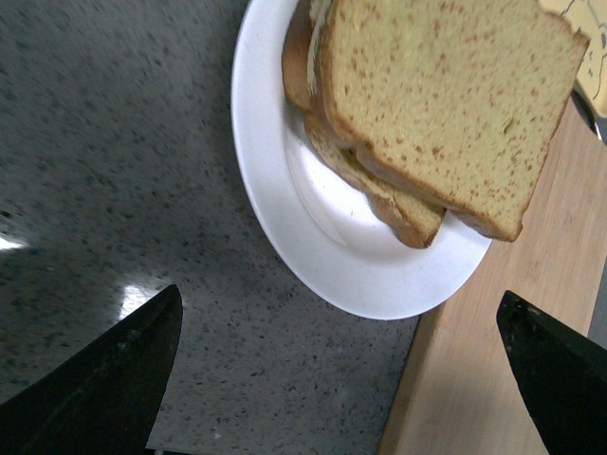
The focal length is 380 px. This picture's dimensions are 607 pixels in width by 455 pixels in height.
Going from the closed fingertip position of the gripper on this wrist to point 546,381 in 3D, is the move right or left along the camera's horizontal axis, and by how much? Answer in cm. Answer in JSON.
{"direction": "right", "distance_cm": 4.4}

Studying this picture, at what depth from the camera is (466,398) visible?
0.262 m

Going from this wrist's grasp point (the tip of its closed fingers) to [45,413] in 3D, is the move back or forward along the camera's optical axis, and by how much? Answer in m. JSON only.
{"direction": "back", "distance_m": 0.042}

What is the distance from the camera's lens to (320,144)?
0.579ft

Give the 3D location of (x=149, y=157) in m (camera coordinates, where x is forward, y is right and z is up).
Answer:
(0.154, -0.063, 0.031)

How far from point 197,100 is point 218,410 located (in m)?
0.141

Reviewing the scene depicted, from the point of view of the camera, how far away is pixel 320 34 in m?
0.138

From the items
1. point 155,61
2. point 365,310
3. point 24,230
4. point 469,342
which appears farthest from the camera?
point 469,342

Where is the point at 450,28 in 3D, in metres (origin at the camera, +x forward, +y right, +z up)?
(0.152, 0.059, 0.082)

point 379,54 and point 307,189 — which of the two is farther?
point 307,189

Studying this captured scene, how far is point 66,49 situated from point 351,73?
10.4 centimetres

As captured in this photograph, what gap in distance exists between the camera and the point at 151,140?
0.154m

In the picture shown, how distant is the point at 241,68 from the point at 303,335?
131 mm

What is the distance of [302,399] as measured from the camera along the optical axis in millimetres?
201

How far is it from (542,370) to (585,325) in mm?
366

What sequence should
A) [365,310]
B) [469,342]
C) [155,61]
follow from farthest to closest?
[469,342] → [365,310] → [155,61]

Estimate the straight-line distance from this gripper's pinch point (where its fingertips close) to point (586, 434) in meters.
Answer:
0.057

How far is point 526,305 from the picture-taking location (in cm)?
9.2

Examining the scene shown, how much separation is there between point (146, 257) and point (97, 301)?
2.5cm

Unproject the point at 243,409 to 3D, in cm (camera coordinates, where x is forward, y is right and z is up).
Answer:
(18.2, -2.9, -8.6)

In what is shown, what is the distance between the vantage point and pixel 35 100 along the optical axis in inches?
5.21

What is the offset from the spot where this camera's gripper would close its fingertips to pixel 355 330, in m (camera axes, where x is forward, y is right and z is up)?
(0.118, 0.020, -0.038)

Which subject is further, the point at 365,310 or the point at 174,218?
the point at 365,310

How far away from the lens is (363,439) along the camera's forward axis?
22.7cm

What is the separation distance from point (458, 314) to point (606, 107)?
1.009 ft

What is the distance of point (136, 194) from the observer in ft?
0.498
